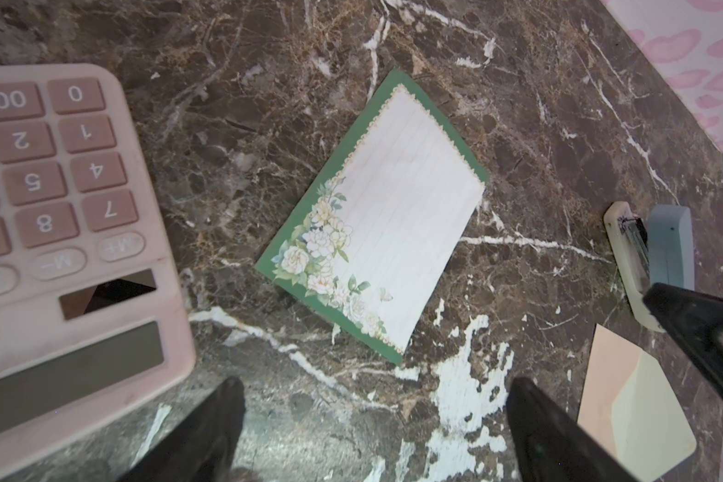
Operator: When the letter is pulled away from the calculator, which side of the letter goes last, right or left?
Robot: Left
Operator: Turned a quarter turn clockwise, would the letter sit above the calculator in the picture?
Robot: No
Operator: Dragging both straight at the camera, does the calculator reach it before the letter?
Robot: Yes
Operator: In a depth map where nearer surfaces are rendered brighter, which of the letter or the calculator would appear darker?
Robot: The letter
